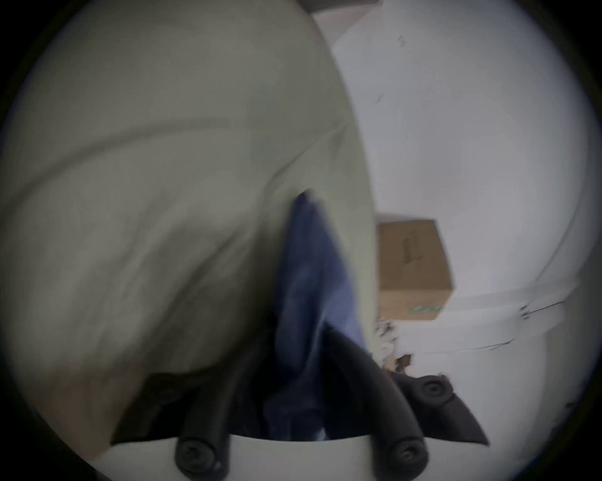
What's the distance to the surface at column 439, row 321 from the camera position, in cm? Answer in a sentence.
The camera sees the surface at column 439, row 321 at a depth of 218.5 cm.
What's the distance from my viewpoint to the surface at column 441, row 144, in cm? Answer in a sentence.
The surface at column 441, row 144 has a depth from the camera of 72.2 cm.
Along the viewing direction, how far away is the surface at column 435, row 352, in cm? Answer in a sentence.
Looking through the camera, the surface at column 435, row 352 is about 205.7 cm away.
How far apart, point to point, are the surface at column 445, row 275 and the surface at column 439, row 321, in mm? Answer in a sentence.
The distance from the surface at column 445, row 275 to the surface at column 439, row 321 is 2279 mm.
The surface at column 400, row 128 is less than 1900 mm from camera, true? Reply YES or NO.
YES
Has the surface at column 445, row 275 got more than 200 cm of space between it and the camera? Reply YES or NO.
NO
